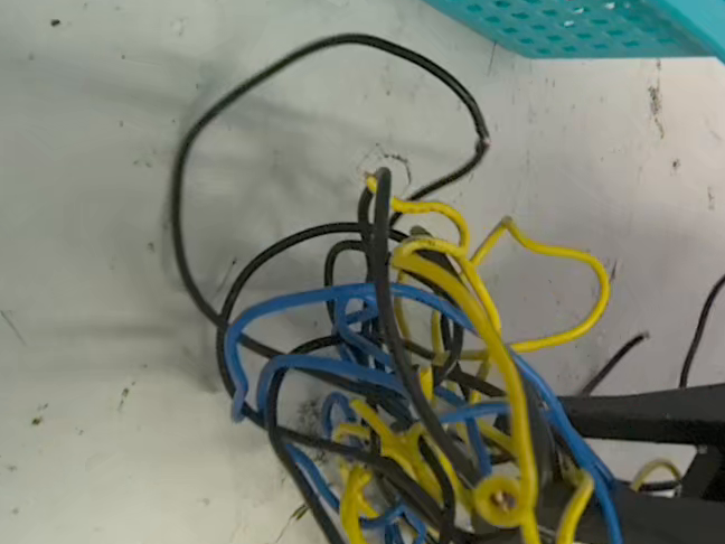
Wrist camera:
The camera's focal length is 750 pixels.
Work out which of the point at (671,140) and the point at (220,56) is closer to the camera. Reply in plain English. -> That would be the point at (220,56).
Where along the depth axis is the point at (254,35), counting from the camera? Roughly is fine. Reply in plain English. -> 23 cm from the camera.
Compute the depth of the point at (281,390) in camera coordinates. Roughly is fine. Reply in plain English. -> 22 cm, roughly.
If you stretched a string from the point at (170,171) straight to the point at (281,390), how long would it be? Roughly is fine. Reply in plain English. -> It's about 7 cm.
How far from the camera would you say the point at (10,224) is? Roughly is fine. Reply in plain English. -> That's 18 cm.
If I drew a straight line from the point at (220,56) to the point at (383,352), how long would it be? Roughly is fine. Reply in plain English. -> About 9 cm.
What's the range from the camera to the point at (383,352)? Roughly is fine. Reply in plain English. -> Depth: 19 cm.
